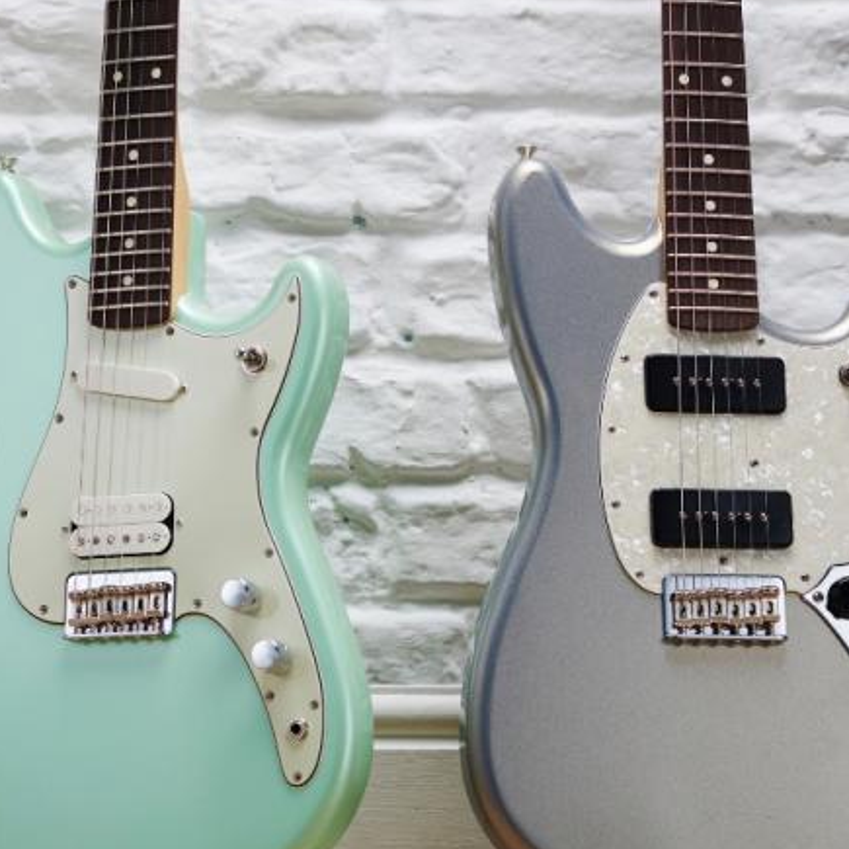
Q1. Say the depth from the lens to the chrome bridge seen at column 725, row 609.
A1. 1287 mm

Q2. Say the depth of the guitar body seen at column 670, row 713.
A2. 1280 mm

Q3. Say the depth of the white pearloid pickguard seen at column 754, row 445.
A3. 1312 mm

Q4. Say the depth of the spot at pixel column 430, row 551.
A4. 1475 mm

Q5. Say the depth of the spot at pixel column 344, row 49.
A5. 1491 mm

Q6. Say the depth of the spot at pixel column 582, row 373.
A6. 1317 mm

